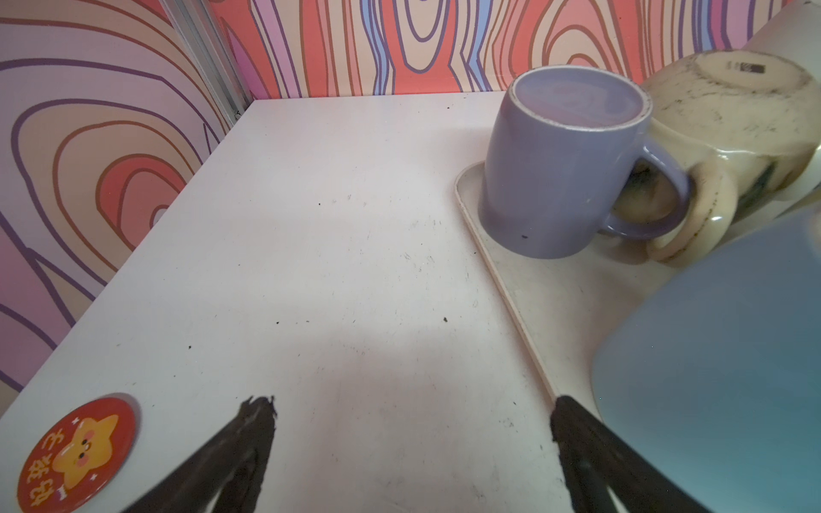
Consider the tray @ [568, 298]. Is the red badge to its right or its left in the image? Left.
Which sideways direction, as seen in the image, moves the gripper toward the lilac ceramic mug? Right.
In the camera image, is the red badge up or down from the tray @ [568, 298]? Down.
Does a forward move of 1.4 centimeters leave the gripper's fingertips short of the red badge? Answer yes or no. Yes.
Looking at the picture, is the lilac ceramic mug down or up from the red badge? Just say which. Up.
